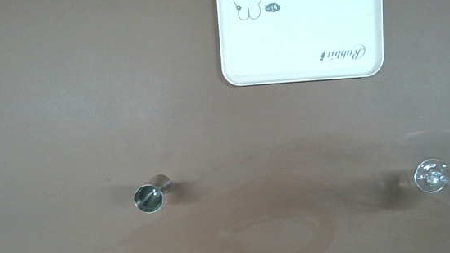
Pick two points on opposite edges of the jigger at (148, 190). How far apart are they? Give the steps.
Actual span: about 4.4 cm
Edge pixels: (139, 186), (163, 198)
Span in the image = sqrt((163 - 139)^2 + (198 - 186)^2) = 27 px
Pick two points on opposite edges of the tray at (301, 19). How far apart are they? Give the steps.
Actual span: about 31.1 cm
Edge pixels: (219, 25), (382, 13)
Span in the image = sqrt((382 - 219)^2 + (25 - 13)^2) = 163 px
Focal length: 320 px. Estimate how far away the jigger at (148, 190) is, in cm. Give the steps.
Depth = focal length * actual span / span in the image = 320 * 4.4 / 27 = 52.1 cm
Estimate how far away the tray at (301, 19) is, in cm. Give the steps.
Depth = focal length * actual span / span in the image = 320 * 31.1 / 163 = 61.1 cm
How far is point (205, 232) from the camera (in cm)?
64.6
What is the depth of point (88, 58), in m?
0.600
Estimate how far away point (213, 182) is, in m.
0.633
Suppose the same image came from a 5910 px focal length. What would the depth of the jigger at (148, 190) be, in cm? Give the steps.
Depth = focal length * actual span / span in the image = 5910 * 4.4 / 27 = 963.1 cm
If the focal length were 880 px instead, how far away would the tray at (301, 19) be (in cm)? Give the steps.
Depth = focal length * actual span / span in the image = 880 * 31.1 / 163 = 167.9 cm
